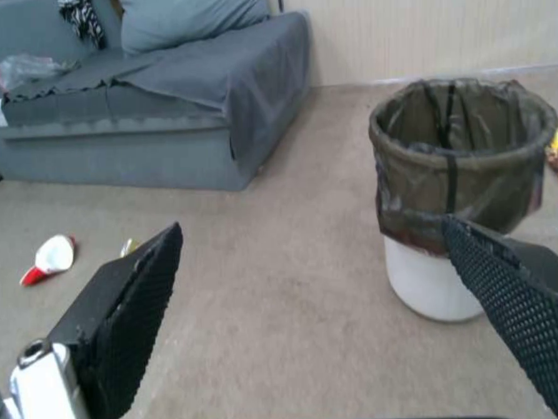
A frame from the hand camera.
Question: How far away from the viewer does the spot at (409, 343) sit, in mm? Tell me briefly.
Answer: In camera coordinates, the spot at (409, 343) has a depth of 536 millimeters.

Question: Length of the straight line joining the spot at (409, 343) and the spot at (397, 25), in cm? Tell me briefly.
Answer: The real-world distance between the spot at (409, 343) and the spot at (397, 25) is approximately 119.4 centimeters.

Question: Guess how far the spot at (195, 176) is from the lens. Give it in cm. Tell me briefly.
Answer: The camera sees the spot at (195, 176) at a depth of 107.9 centimeters.

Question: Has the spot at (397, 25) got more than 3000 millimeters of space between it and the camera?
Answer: No.

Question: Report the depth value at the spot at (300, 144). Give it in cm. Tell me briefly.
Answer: The z-distance from the camera to the spot at (300, 144) is 119.9 centimeters.

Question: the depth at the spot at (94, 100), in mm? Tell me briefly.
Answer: From the lens, the spot at (94, 100) is about 1071 millimeters away.

